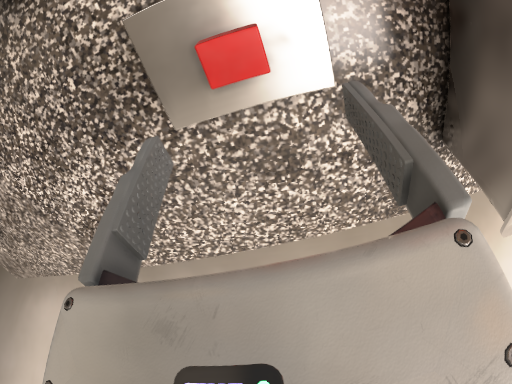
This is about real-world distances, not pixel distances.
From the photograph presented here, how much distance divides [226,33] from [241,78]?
38mm

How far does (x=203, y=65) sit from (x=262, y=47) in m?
0.047

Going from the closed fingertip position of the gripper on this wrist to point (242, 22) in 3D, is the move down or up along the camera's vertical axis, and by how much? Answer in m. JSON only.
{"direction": "up", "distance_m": 0.098}

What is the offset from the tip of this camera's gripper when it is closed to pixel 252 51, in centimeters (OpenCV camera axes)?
(0.0, -6.8, 3.8)

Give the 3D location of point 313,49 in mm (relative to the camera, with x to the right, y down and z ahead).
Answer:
(49, -120, 198)

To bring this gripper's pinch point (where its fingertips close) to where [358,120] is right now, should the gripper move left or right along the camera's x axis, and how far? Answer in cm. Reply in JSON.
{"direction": "right", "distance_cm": 5.0}

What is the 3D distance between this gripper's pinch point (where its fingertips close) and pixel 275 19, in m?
0.110

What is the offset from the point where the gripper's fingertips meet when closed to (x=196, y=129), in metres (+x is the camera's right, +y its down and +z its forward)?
(-0.060, -0.029, 0.127)

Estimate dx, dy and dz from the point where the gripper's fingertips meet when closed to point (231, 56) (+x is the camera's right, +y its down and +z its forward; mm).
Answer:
(-16, -65, 40)

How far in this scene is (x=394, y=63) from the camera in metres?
0.219

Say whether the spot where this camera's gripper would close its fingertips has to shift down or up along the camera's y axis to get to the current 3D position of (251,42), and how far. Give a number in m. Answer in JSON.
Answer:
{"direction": "up", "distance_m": 0.074}

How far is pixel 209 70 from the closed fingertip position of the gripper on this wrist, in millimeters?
81

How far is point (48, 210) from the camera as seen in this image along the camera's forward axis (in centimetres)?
34.4

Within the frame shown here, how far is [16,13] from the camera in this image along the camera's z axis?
0.485 ft

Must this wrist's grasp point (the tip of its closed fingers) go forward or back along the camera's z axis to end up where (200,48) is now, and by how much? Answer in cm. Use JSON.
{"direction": "forward", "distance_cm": 3.4}

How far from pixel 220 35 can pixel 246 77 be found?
0.040 metres

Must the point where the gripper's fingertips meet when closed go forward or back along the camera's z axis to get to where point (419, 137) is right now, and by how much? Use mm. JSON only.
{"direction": "back", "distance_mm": 62}

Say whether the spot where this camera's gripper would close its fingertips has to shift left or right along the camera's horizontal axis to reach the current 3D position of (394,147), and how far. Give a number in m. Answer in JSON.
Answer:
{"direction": "right", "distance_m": 0.050}

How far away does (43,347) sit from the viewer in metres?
0.631

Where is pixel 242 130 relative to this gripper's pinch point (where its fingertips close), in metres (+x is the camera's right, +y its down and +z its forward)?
(-0.011, -0.027, 0.131)
